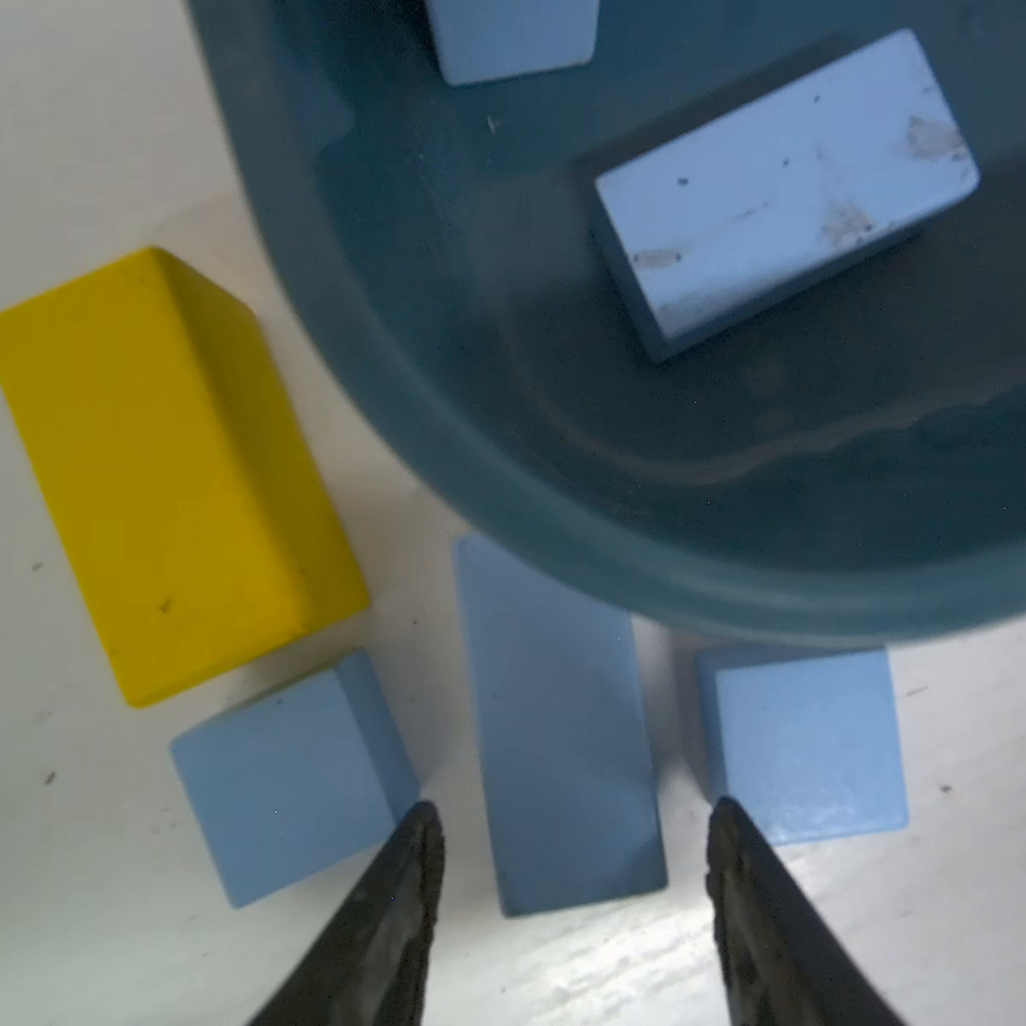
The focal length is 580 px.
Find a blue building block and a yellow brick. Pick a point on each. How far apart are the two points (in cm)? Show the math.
Blue building block: at (294, 767), depth ~ 9.5 cm
Yellow brick: at (135, 368), depth ~ 8.2 cm
Offset in the image plane ~ 6.1 cm
Depth offset = 9.5 - 8.2 = 1.3 cm
Total distance = sqrt(offset in the image plane**2 + depth offset**2) = sqrt(6.1**2 + 1.3**2) = 6.2 cm
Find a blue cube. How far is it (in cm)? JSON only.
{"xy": [802, 739], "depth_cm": 9.7}
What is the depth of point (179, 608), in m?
0.081
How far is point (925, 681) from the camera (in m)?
0.112
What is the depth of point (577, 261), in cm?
11.1
